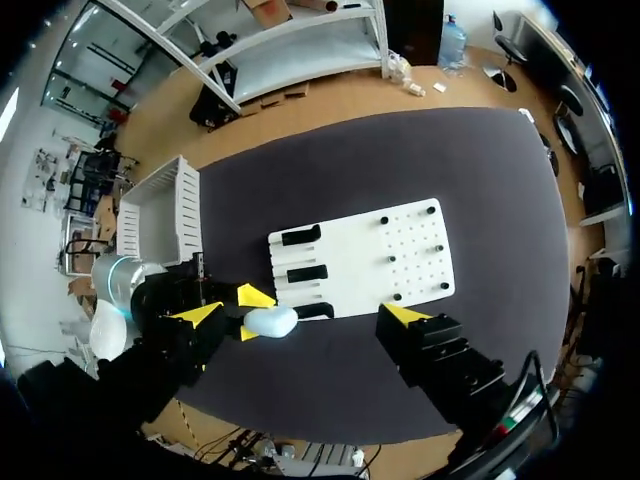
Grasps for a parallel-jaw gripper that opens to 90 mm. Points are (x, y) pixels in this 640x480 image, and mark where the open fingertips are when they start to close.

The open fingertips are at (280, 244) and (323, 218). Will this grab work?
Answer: Yes

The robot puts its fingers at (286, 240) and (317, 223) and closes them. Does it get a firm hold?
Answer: No

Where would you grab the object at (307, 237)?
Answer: [[302, 224], [307, 249]]

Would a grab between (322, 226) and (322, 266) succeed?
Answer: No

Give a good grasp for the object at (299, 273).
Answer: [[308, 260], [312, 286]]

